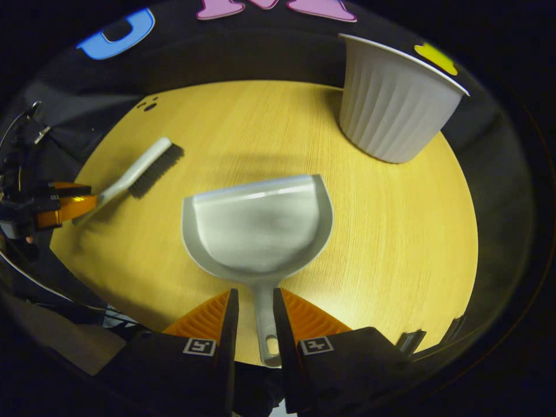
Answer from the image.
distance between the spot at x=167, y=204 and the spot at x=106, y=269 (millimeters): 197
lens-to-spot at x=161, y=271 distance (millimeters): 220
which nearer the spot at x=274, y=113 or the spot at x=304, y=168: spot at x=304, y=168
the spot at x=167, y=204 camera depth (millimeters): 261
